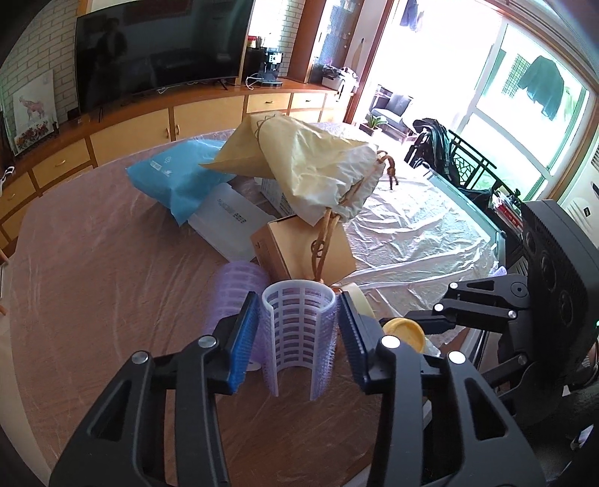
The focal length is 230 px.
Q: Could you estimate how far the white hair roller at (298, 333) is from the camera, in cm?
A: 12.4 cm
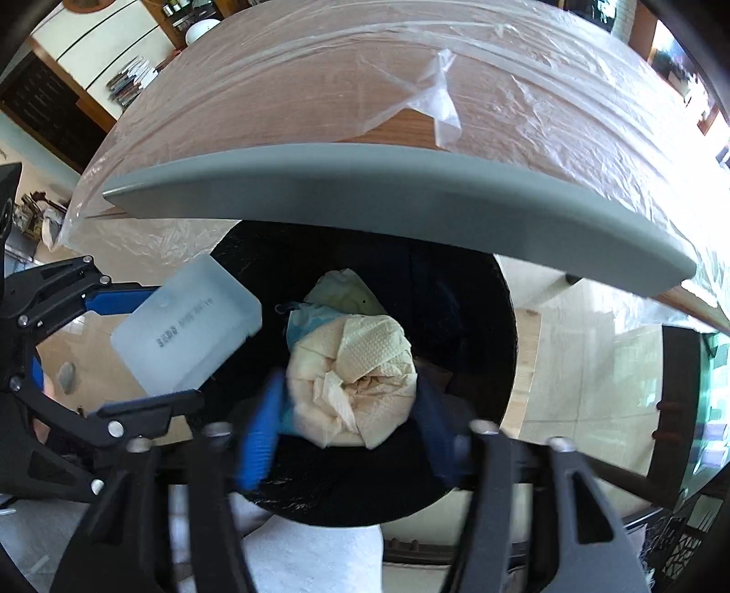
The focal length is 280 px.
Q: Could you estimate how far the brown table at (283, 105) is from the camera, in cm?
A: 11.4 cm
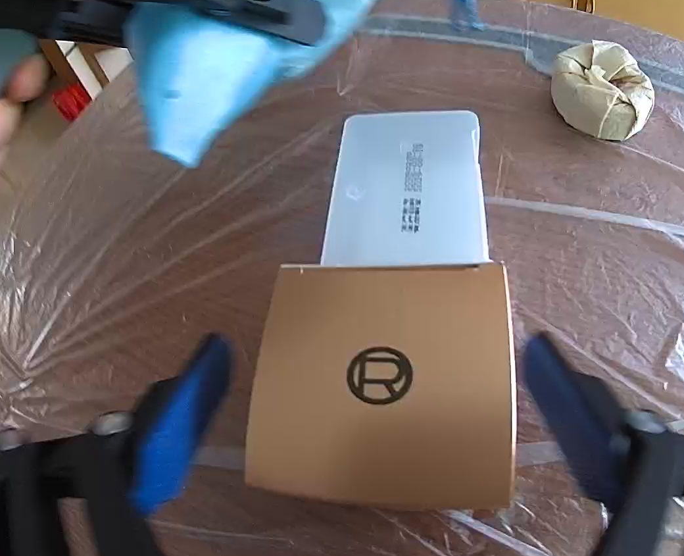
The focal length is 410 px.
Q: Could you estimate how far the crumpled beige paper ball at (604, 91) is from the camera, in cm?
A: 13.0 cm
